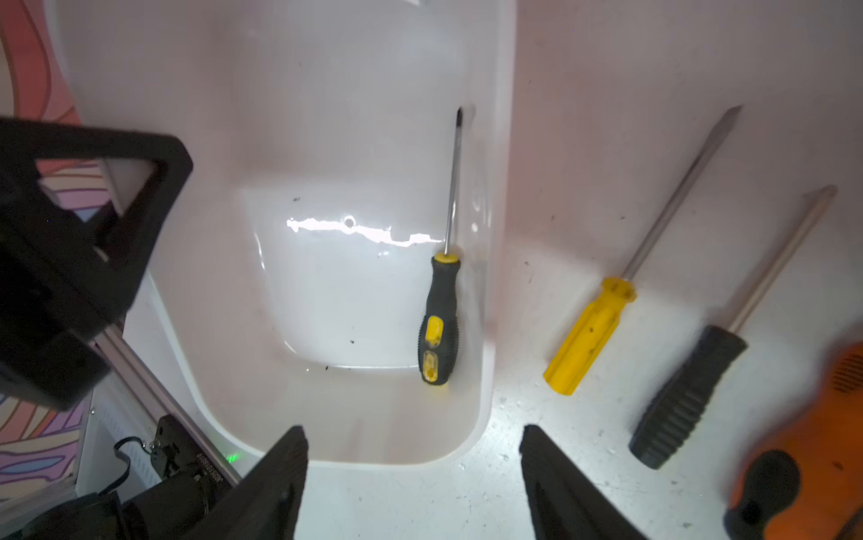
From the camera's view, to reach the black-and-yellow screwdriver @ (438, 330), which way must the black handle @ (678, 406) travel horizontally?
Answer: left
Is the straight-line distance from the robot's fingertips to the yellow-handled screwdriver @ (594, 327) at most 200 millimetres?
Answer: Yes.
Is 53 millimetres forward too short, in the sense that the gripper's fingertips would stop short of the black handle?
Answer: No.
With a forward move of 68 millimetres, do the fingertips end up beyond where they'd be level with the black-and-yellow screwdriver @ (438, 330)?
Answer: No.
